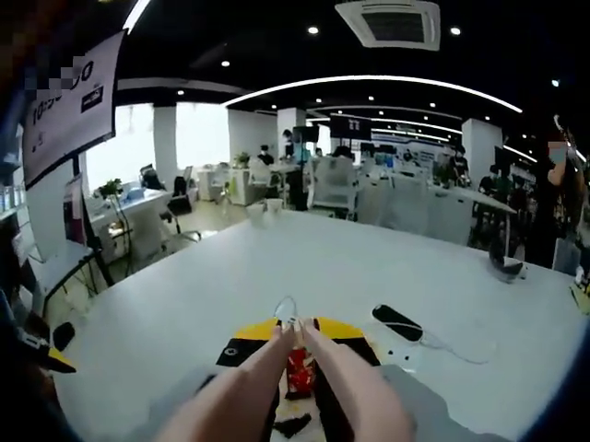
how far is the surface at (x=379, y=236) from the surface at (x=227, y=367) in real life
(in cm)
74.9 cm
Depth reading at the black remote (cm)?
30.6 cm
